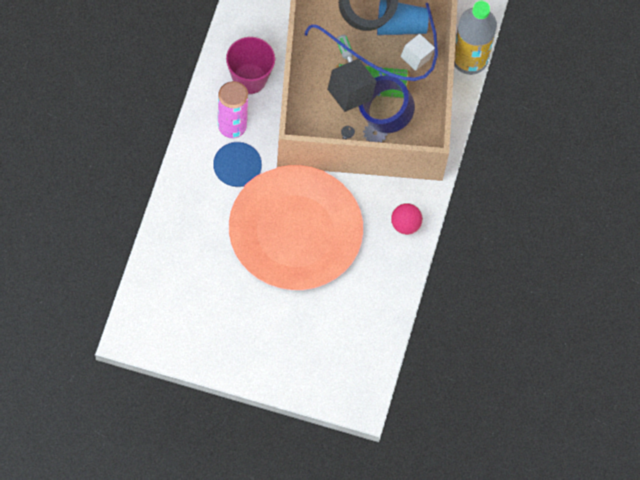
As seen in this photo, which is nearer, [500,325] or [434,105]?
[434,105]

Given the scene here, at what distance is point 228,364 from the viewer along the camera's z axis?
3.95 meters

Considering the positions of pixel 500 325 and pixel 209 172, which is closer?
pixel 209 172

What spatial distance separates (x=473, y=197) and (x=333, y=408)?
1168 millimetres

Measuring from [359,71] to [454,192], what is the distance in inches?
39.89

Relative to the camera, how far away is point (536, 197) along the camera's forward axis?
498.9 centimetres

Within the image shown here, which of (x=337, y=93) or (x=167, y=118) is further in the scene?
(x=167, y=118)

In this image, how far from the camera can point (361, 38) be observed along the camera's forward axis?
419.6 centimetres

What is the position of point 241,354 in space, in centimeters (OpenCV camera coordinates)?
(-13.6, 19.9, 395.4)

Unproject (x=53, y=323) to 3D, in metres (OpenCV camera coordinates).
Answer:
(-0.565, 0.177, 4.826)

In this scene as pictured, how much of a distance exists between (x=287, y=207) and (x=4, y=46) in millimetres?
1255

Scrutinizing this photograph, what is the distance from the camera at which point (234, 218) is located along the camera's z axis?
4029 millimetres

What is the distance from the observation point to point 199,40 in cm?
509.8

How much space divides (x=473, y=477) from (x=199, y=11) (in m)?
1.23

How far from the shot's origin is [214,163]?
4.08 m

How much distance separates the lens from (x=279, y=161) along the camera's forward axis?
4.07 meters

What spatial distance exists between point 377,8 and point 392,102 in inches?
7.66

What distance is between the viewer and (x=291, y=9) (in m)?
4.08

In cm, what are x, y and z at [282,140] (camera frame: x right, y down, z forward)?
(-6.6, -17.4, 398.6)

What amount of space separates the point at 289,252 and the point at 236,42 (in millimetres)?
395

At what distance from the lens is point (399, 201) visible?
407.8 cm
